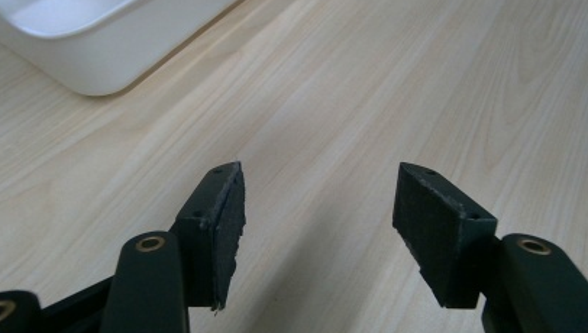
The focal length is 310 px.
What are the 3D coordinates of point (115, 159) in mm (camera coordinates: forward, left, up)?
(164, 95, 3)

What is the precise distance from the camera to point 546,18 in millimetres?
248

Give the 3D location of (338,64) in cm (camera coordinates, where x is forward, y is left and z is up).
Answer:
(20.8, -2.9, 6.8)

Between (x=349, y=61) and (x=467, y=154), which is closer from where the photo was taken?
(x=467, y=154)

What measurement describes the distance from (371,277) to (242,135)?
10.0 centimetres

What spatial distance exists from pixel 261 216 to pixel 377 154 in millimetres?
74

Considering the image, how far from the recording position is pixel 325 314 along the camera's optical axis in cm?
13.6

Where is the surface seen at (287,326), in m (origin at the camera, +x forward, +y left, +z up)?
(0.133, 0.003, -0.068)

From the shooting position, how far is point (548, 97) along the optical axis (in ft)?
0.68

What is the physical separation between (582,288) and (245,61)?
19.2cm

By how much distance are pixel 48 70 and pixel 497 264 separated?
0.21 meters

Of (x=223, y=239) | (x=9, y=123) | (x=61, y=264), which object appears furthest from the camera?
(x=9, y=123)

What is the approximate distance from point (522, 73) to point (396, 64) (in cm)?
8.9

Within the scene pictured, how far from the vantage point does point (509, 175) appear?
0.576ft

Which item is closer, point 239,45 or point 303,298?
point 303,298

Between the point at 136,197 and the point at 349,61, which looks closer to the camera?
the point at 136,197

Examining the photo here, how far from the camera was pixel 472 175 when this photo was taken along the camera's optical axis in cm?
17.4

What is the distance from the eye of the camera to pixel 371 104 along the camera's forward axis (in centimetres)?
19.4

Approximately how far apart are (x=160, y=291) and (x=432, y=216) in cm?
6.5

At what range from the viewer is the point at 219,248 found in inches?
2.87

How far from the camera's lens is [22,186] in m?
0.15

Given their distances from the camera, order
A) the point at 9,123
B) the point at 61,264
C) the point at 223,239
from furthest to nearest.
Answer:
1. the point at 9,123
2. the point at 61,264
3. the point at 223,239

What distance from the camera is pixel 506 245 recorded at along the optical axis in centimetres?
6.6
